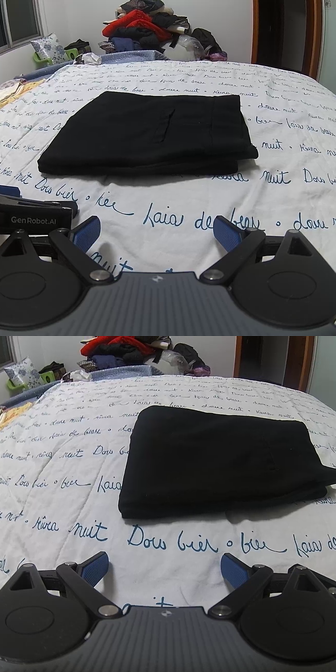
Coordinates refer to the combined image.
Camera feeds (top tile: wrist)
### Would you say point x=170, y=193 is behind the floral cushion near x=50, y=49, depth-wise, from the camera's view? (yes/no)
No

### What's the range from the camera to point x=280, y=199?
17 cm

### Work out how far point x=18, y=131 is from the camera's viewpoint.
34 cm

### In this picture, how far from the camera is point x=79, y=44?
222 cm

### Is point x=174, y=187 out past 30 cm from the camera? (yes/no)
No

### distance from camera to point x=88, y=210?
18 cm

